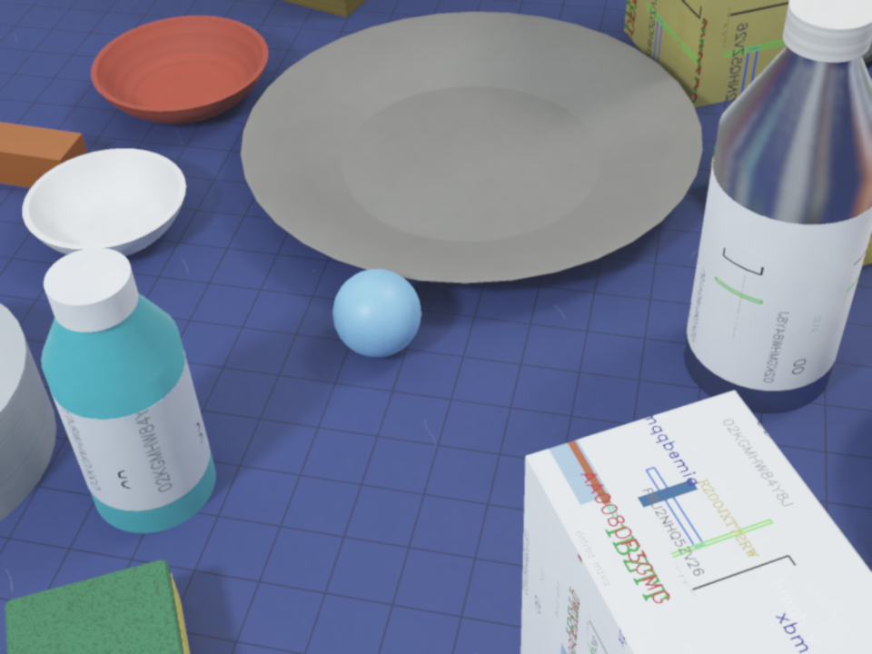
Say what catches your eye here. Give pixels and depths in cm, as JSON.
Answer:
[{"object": "bowl", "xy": [105, 202], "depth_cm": 63.0}, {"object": "ball", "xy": [377, 312], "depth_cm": 51.9}]

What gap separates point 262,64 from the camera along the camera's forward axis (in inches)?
26.86

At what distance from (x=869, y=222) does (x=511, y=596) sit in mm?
197

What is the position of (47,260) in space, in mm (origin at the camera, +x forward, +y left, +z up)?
(605, 198, 34)

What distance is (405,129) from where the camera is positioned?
0.668 metres

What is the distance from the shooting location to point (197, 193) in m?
0.640

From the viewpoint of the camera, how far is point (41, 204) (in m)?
0.609

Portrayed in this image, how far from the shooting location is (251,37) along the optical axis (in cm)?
70.8

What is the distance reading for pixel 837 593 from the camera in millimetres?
267

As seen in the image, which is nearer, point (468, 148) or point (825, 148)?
point (825, 148)

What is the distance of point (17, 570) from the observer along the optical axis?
470 millimetres

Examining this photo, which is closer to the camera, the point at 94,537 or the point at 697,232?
the point at 94,537

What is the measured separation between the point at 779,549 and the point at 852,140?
0.663 feet

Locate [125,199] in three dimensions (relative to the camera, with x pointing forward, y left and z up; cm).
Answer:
(63.1, 16.5, 6.8)

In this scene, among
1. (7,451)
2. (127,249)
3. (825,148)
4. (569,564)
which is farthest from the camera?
(127,249)

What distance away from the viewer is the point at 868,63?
27.40 inches

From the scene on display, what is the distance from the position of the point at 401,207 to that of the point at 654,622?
15.08 inches

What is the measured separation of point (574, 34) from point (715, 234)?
26.8 cm
